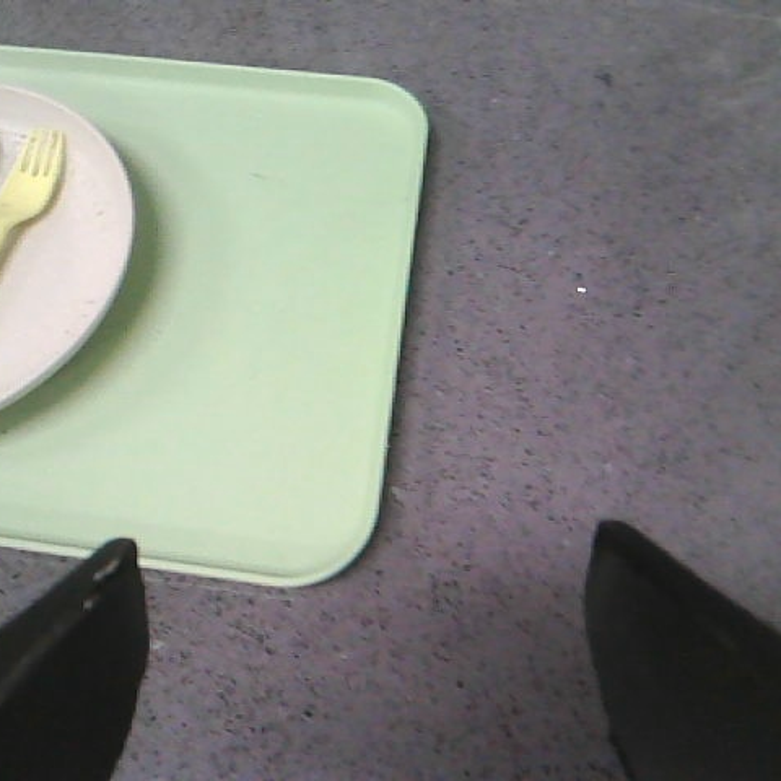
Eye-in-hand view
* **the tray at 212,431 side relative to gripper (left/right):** left
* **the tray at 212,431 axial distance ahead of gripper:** 8 inches
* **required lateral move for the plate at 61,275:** left
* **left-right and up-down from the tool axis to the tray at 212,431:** 3 inches left and 3 inches down
